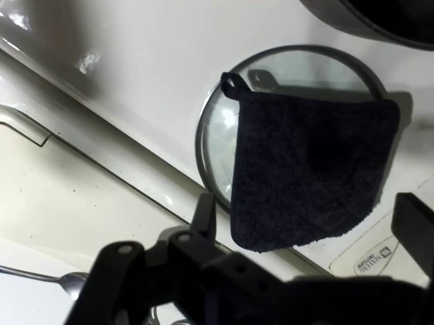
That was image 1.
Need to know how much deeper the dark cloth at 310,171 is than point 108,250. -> around 15.6 centimetres
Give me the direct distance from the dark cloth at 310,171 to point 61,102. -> around 23.1 centimetres
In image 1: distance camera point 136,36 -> around 28.9 centimetres
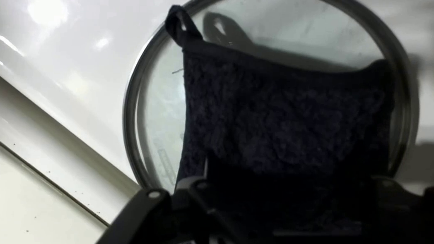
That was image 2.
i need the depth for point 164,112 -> around 21.3 centimetres
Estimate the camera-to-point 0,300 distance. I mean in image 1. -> around 41.6 centimetres
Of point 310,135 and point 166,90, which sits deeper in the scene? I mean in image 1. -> point 166,90
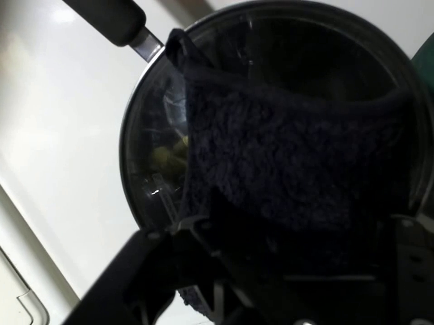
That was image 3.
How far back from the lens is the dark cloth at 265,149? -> around 15.3 centimetres
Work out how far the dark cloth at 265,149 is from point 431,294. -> around 8.8 centimetres
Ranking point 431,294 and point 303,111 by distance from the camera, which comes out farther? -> point 303,111
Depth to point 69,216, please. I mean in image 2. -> around 23.7 centimetres
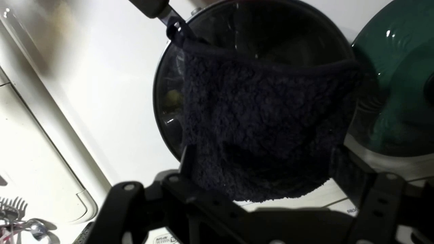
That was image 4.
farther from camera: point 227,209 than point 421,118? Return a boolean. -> false
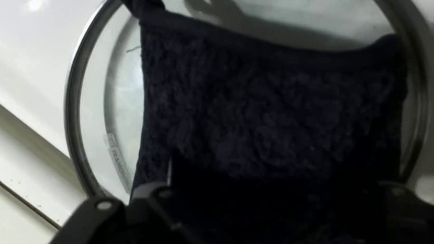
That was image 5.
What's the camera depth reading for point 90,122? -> around 22.7 centimetres
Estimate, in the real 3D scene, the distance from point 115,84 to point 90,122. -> around 3.0 centimetres
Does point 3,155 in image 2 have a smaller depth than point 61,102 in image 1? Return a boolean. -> true
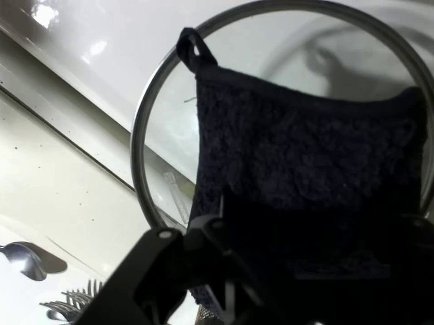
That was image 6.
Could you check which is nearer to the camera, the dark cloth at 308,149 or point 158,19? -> the dark cloth at 308,149
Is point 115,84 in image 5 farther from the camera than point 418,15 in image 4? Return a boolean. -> false
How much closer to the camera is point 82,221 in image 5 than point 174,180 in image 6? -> 22.1 centimetres
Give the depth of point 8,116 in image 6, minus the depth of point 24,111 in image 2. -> 8.0 centimetres
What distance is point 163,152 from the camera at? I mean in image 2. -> around 22.4 centimetres
